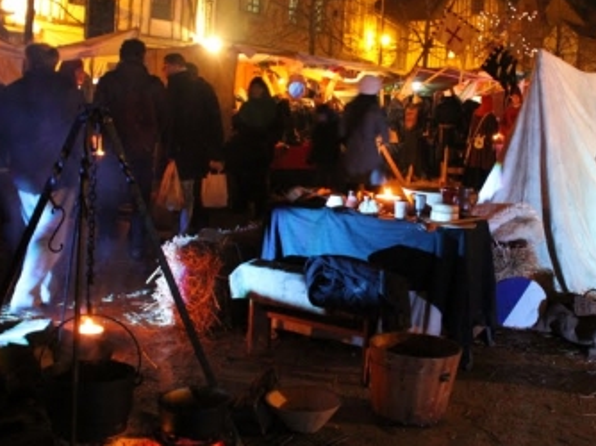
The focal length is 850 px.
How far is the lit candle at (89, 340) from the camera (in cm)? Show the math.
Edge pixels: (58, 336), (108, 336)
Physical size ≈ 28.8 cm
Size in the image = 108 - 58 = 50 px
Distance = focal length × physical size / size in the image = 850 × 28.8 / 50 = 489.6 cm
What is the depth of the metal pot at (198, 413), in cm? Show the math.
Edge pixels: (157, 403), (229, 403)
Physical size ≈ 34.2 cm
Size in the image = 229 - 157 = 72 px
Distance = focal length × physical size / size in the image = 850 × 34.2 / 72 = 403.8 cm
